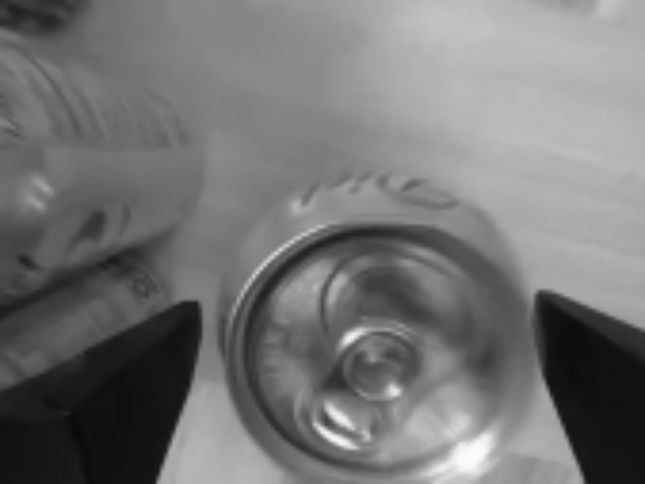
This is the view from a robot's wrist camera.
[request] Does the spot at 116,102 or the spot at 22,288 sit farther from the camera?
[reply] The spot at 116,102
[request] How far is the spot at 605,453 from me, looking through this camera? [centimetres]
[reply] 8.1 cm
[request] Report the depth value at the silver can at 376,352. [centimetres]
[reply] 9.5 cm
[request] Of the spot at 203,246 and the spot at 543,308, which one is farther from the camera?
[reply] The spot at 203,246
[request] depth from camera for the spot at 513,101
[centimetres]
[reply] 18.6 cm
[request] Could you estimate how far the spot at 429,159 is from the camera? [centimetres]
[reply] 19.2 cm
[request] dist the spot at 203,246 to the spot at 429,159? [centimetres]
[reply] 10.9 cm
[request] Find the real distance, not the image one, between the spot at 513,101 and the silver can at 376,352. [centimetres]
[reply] 14.2 cm
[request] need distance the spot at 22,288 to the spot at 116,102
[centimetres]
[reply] 6.0 cm
